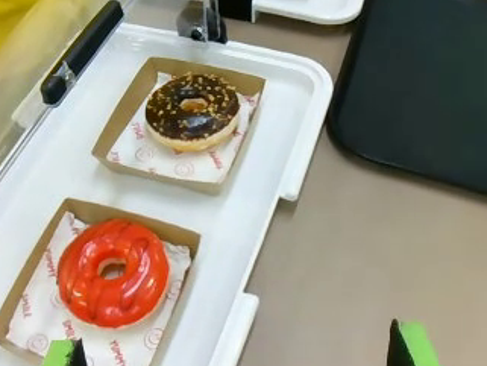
width of the red-glazed donut near column 106, row 302? (Unit: cm) Roughly is fine. Say it as you would aloud.
Nine centimetres.

What's the depth to the cardboard tray near column 248, row 85? (Unit: cm) Roughly is fine. Say it as you would aloud.
Fifty-six centimetres.

Pick the nearer of the red-glazed donut near column 106, row 302 and the black tray near column 446, row 93.
The red-glazed donut.

